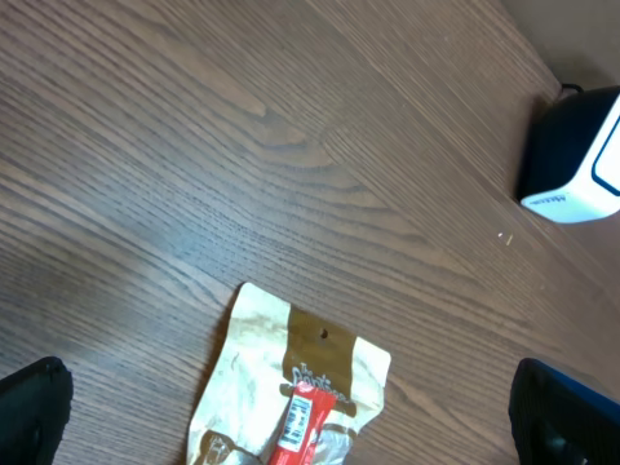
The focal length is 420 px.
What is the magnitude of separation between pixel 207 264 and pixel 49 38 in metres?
0.16

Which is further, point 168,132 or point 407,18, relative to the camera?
point 407,18

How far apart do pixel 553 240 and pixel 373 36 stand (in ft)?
1.02

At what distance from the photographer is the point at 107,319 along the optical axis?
24.2 centimetres

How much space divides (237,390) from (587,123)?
386 mm

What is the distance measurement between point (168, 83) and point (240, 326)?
16.4cm

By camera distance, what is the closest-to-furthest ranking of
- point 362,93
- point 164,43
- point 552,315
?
point 164,43, point 362,93, point 552,315

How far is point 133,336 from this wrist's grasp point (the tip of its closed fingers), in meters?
0.19

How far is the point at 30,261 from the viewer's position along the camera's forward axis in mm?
221

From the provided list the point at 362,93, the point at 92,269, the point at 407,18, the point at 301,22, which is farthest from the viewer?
the point at 407,18

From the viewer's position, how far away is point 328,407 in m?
0.29

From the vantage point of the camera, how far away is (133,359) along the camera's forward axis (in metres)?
0.25

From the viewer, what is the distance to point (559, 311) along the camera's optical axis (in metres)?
0.49

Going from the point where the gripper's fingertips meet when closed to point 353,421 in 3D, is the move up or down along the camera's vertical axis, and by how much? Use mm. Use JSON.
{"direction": "down", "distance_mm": 107}

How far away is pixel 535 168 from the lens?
0.43 m

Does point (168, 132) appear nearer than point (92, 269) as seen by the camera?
No

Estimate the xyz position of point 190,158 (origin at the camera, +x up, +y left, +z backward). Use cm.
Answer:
(4.8, 7.7, -26.7)

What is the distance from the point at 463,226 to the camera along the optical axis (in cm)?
40.4

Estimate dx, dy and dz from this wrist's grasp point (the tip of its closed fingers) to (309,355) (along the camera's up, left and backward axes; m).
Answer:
(-0.055, -0.006, -0.207)

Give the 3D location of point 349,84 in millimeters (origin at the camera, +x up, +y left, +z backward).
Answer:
(116, -30, -333)

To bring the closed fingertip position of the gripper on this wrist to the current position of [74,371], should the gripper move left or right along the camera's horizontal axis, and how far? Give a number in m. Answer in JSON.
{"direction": "left", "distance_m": 0.043}

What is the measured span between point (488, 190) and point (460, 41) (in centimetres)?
14.3

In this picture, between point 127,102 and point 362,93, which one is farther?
point 362,93

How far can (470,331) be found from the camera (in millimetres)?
412

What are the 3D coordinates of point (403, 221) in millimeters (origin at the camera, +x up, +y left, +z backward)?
(9, -79, -364)

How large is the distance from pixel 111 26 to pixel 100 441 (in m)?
0.25

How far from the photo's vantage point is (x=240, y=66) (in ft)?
0.93
